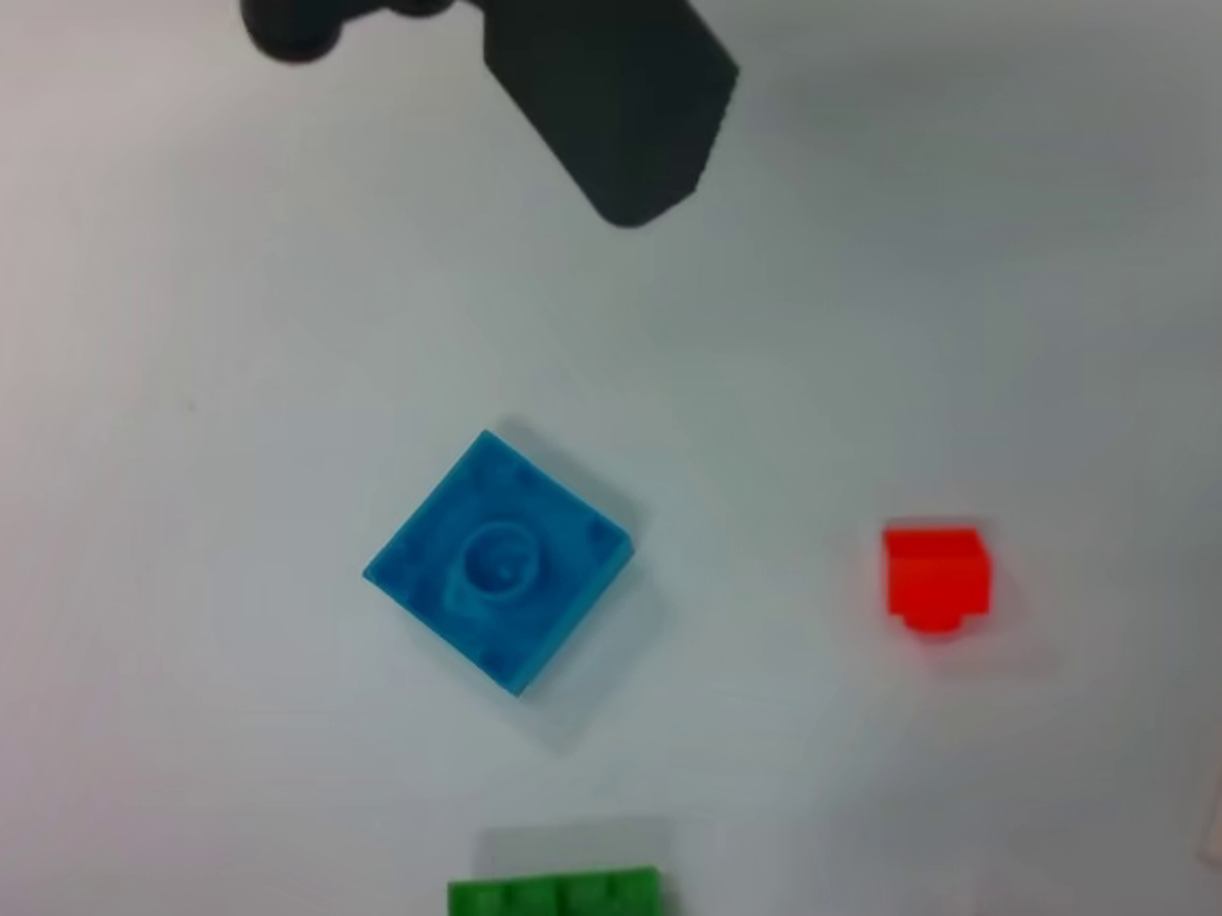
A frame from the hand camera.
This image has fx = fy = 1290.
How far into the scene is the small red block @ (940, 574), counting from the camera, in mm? It's 200 millimetres away.
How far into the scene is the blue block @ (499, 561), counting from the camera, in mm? It's 210 millimetres away.
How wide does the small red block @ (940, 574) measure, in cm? 1.6 centimetres
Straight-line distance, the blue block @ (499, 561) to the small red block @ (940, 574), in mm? Somewhere around 70 millimetres.
